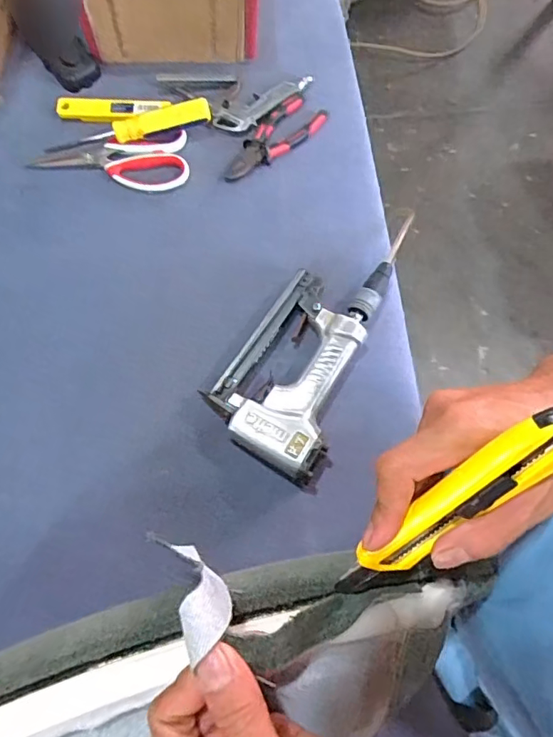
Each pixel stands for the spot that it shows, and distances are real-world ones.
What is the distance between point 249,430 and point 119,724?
0.831ft

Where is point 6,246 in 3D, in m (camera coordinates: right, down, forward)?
(-0.300, -0.135, 0.585)

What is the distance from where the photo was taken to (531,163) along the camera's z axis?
64.31 inches

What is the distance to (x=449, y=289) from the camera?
1467mm

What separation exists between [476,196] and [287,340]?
1255mm

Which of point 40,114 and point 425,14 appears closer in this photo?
point 40,114

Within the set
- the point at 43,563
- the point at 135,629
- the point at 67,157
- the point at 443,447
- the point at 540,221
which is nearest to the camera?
the point at 443,447

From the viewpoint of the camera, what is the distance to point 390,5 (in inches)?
67.87

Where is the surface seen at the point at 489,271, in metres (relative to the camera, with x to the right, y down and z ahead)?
(0.579, -0.264, 1.425)

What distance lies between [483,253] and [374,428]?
1076 millimetres

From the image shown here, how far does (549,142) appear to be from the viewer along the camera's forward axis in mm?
1655

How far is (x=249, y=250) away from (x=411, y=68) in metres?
1.460

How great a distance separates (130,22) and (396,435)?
1.873ft

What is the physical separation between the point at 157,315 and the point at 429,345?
981 mm

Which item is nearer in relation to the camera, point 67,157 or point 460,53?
point 67,157

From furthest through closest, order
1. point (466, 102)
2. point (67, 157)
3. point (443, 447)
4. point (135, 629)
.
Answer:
point (466, 102) > point (67, 157) > point (135, 629) > point (443, 447)

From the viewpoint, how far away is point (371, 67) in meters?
1.644

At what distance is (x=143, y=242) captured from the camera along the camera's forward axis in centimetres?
59.9

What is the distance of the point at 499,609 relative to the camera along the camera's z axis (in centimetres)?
31.7

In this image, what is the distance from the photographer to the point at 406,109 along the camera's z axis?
1.635m

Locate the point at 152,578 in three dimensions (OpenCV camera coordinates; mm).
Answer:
(-114, 193, 484)

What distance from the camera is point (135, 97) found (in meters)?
0.644

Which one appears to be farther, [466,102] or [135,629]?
[466,102]
